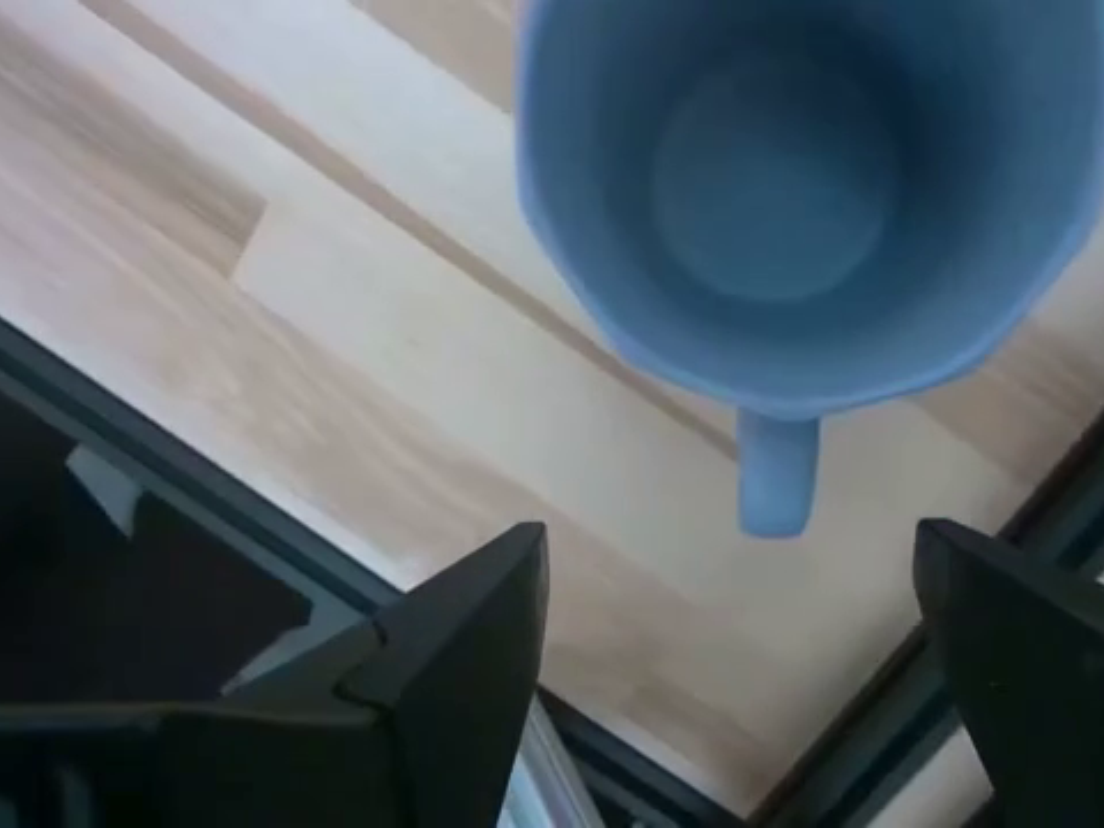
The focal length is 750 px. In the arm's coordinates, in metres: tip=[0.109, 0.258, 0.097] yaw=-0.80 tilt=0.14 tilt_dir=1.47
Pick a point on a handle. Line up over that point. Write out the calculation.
Handle: pixel (778, 440)
Going straight down, the gripper lands at: (733, 488)
Offset right in the picture ≈ 0.008 m
Offset up in the picture ≈ 0.011 m
Picture right, in the arm's axes = (cos(yaw), sin(yaw)) = (cos(-0.80), sin(-0.80)) = (0.697, -0.717)
Picture up, in the arm's axes = (-sin(yaw), cos(yaw)) = (0.717, 0.697)
Move = offset right × picture right + offset up × picture up = 0.008 × (0.697, -0.717) + 0.011 × (0.717, 0.697) = (0.013, 0.002) m
Goal = tip + move = (0.109, 0.258) + (0.013, 0.002) = (0.122, 0.260) m
Length of the move = √(0.013² + 0.002²) = 0.013 m
Already lined up (within 0.02 m)? 0.013 < 0.02, so yes
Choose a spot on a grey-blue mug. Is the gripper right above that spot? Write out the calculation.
Grey-blue mug: pixel (813, 164)
Going straight down, the gripper lands at: (733, 488)
Offset right in the picture ≈ 0.019 m
Offset up in the picture ≈ 0.061 m
Picture right, in the arm's axes = (cos(yaw), sin(yaw)) = (cos(-0.80), sin(-0.80)) = (0.697, -0.717)
Picture up, in the arm's axes = (-sin(yaw), cos(yaw)) = (0.717, 0.697)
Move = offset right × picture right + offset up × picture up = 0.019 × (0.697, -0.717) + 0.061 × (0.717, 0.697) = (0.057, 0.029) m
Goal = tip + move = (0.109, 0.258) + (0.057, 0.029) = (0.166, 0.287) m
Length of the move = √(0.057² + 0.029²) = 0.064 m
Lined up (within 0.02 m)? 0.064 ≥ 0.02, so no
